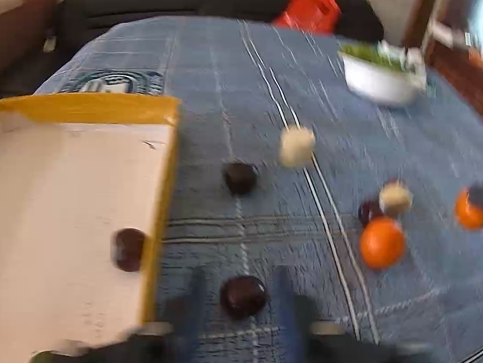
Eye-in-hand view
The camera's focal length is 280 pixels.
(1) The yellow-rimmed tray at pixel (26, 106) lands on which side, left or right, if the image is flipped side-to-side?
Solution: right
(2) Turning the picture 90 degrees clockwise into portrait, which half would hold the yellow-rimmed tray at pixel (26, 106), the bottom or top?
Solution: top
